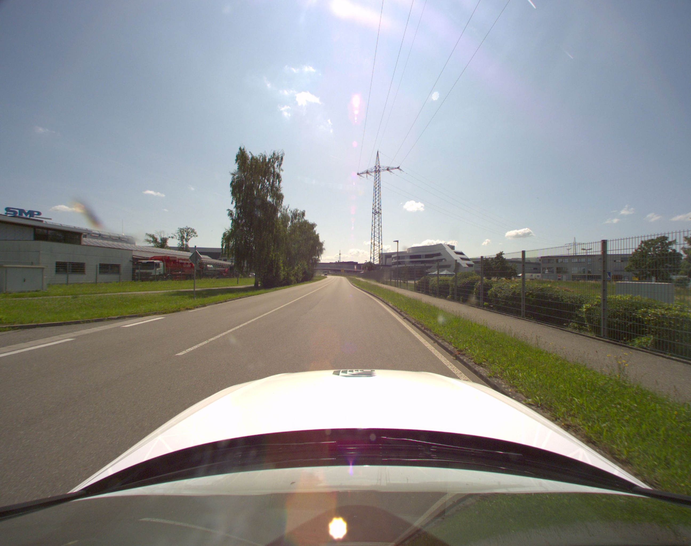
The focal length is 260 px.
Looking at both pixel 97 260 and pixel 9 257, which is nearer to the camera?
pixel 9 257

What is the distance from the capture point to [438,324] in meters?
6.61

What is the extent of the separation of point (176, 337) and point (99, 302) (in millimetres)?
8563

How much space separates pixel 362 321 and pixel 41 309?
11696mm

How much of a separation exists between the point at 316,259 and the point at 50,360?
6326 centimetres

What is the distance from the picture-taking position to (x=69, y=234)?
110 ft

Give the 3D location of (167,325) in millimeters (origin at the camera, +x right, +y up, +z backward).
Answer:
(-5823, -1682, -8210)

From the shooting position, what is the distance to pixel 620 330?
251 inches

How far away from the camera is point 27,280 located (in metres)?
16.5

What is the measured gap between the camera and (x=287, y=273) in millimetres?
35521

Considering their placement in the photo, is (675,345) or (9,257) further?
(9,257)

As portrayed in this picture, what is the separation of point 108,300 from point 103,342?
8.44m

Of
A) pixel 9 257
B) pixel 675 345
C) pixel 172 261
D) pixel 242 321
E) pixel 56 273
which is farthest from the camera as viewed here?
pixel 172 261

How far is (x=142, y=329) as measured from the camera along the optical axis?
24.8ft

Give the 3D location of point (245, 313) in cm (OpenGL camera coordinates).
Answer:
(-423, -167, -1043)

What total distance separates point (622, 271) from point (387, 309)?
6930 mm

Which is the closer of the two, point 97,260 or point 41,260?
point 41,260

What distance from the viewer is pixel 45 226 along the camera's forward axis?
29.6 meters

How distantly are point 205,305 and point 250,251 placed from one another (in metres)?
16.1

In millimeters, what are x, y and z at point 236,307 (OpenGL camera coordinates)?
(-5414, -1715, -12336)

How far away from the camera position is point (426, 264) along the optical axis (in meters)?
17.6

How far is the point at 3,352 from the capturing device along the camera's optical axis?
18.3ft

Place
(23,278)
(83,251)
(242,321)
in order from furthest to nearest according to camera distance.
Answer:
(83,251), (23,278), (242,321)
